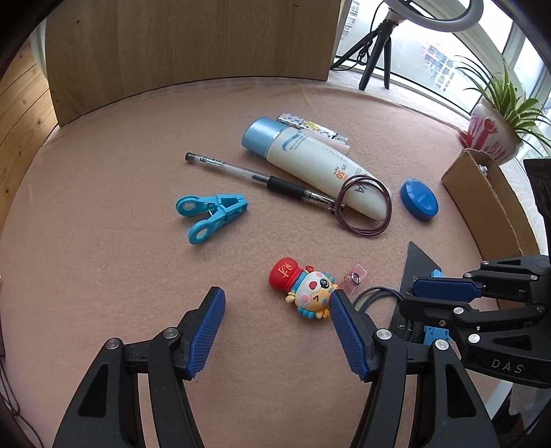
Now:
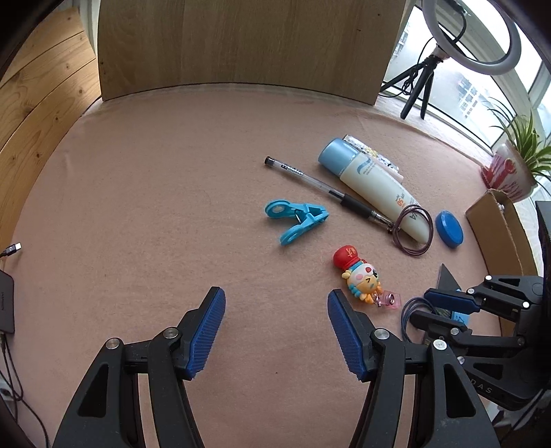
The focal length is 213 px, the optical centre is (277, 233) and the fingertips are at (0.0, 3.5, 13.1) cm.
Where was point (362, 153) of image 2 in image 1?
[291, 128]
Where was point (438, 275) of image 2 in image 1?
[406, 256]
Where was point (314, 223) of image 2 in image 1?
[227, 215]
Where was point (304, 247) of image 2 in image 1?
[220, 244]
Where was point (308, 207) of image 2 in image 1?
[220, 198]
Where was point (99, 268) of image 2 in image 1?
[51, 286]
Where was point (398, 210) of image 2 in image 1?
[338, 184]
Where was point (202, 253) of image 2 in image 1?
[123, 261]
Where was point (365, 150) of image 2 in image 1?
[304, 125]
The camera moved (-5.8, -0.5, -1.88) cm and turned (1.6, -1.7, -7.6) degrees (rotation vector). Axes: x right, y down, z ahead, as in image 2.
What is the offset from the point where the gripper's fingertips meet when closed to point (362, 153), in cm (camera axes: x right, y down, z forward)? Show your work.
Match in image 1: (291, 128)
Lens distortion: too large to triangulate
Depth ≈ 19.5 cm
Right of the camera ≈ 8.7 cm
Down from the camera ≈ -8.1 cm
From the fingertips = (right, down, depth) − fingertips = (8.7, -8.1, 19.5) − (0.0, 3.5, 13.1) = (8.7, -11.6, 6.4) cm
Between the fingers? no
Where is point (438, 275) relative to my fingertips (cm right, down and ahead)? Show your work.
Match in image 1: (406, 256)
Lens distortion: too large to triangulate
Depth ≈ 17.8 cm
Right of the camera ≈ 17.4 cm
Down from the camera ≈ 4.5 cm
From the fingertips = (right, down, depth) − fingertips = (17.4, 4.5, 17.8) − (0.0, 3.5, 13.1) = (17.4, 1.0, 4.7) cm
Between the fingers? no
